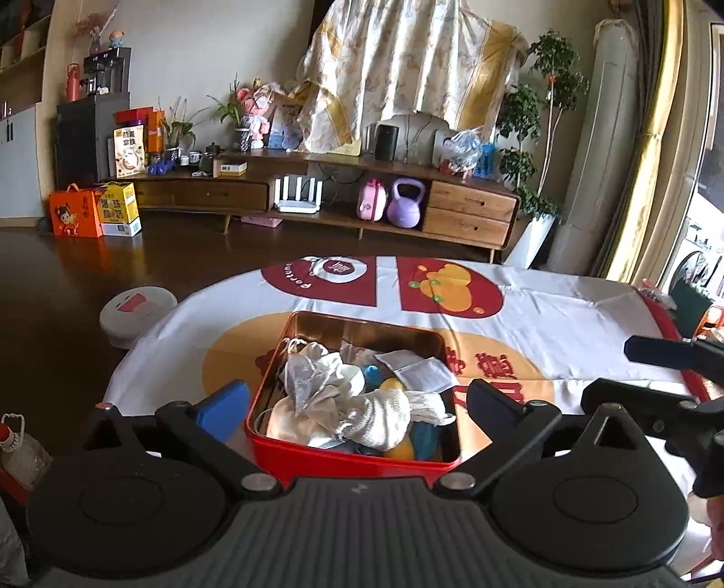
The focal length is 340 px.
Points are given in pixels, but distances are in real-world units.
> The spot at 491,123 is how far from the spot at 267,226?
1.45 meters.
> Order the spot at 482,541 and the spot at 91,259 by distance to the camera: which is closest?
The spot at 482,541.
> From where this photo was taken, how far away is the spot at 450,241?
1.82 meters.
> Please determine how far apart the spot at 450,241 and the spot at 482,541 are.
1.89 meters.
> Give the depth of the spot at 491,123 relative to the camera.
1.60 meters.
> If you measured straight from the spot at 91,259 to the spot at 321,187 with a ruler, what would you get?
1.46 meters.
